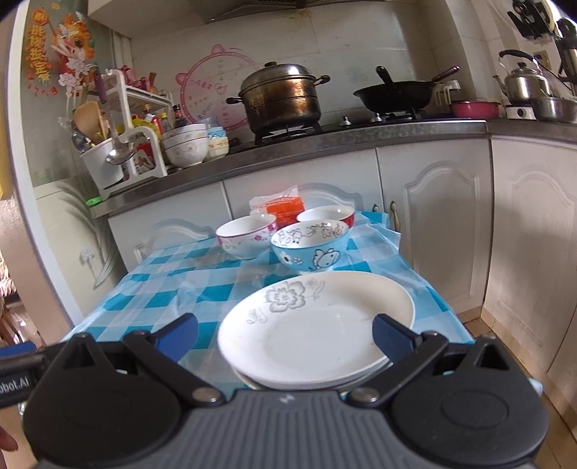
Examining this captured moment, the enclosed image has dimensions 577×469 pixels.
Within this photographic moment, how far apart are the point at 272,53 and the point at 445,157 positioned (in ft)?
2.748

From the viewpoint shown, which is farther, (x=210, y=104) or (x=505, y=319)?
(x=210, y=104)

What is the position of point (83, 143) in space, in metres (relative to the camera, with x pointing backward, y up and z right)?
(-0.502, 0.280, -0.520)

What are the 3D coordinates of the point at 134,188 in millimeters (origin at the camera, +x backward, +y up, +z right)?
(-634, 173, -412)

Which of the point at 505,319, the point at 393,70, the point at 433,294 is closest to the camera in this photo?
the point at 433,294

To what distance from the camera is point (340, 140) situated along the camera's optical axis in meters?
0.593

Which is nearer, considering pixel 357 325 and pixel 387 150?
pixel 357 325

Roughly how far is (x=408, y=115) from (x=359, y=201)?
15.95 inches

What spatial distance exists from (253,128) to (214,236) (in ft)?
1.258

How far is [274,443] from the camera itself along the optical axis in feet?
0.138

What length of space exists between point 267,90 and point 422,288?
0.700 meters

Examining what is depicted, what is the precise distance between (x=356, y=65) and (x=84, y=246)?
125.9 centimetres

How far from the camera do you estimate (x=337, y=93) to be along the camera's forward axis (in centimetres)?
100.3

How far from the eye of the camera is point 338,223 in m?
0.429

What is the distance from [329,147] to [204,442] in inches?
25.14

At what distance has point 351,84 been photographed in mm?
985

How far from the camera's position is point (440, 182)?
0.651m

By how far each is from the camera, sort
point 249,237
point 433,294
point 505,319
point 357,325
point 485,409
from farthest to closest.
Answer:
point 505,319, point 249,237, point 433,294, point 357,325, point 485,409

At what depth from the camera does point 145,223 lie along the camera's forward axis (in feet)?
2.258

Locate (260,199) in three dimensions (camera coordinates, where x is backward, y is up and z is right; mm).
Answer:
(-631, 126, -63)

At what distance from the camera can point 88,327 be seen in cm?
37.2

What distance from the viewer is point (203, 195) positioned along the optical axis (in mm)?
663
